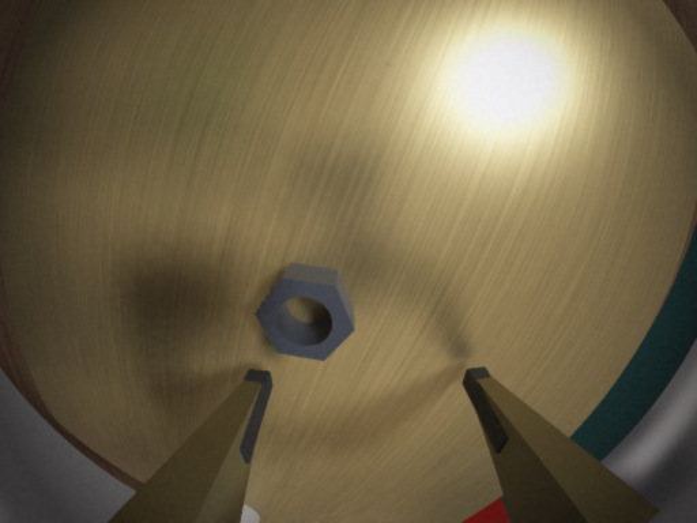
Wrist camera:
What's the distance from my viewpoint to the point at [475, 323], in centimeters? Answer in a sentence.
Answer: The point at [475, 323] appears at a camera distance of 9.4 centimeters.
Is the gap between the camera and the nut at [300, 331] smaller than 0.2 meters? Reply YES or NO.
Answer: YES
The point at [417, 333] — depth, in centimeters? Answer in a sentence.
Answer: The camera is separated from the point at [417, 333] by 9.4 centimeters.
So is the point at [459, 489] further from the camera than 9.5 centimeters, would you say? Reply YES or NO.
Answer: YES
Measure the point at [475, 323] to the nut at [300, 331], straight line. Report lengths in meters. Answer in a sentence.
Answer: The distance from the point at [475, 323] to the nut at [300, 331] is 0.063 meters.
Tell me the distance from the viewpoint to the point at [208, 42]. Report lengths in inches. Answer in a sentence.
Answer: The z-distance from the camera to the point at [208, 42] is 2.5 inches.
